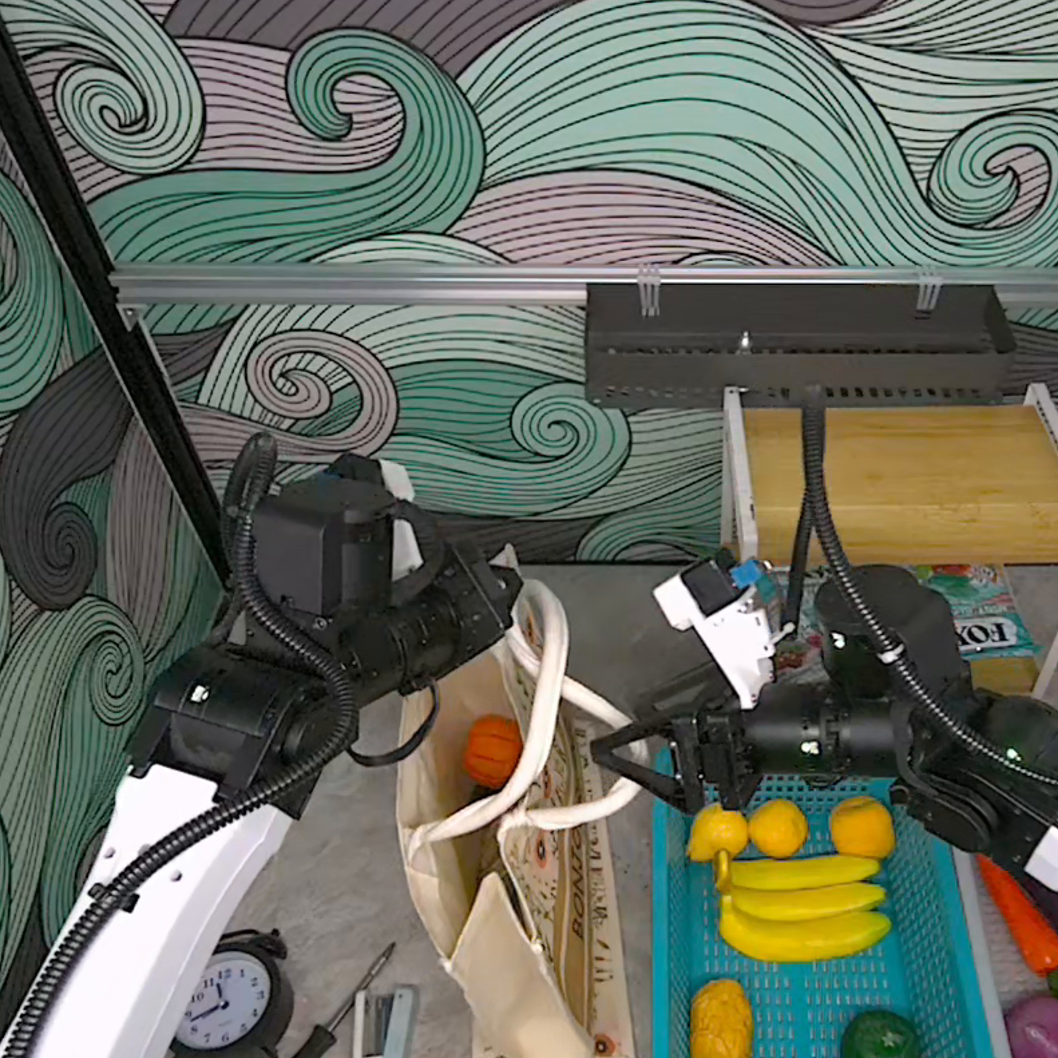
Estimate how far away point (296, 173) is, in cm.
89.4
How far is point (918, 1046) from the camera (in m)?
0.822
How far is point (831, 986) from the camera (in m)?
0.898
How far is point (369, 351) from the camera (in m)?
1.051
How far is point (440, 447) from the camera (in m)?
1.158
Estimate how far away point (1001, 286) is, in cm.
94.9
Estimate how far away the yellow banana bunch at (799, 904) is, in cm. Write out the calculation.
Endpoints: (718, 904), (880, 904)
Actual span ≈ 15.1 cm
Apparent span = 880 − 718 = 162 px
Focal length ≈ 970 px
Distance = focal length × actual span / apparent span = 970 × 15.1 / 162 = 90.4 cm
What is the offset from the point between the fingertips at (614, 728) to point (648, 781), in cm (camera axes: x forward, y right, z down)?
-5.0, 2.2, 2.9
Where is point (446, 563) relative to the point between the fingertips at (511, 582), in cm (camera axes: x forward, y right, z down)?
-10.5, -2.5, -0.4
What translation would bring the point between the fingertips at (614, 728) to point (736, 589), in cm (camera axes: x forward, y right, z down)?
-7.2, 7.5, -8.8
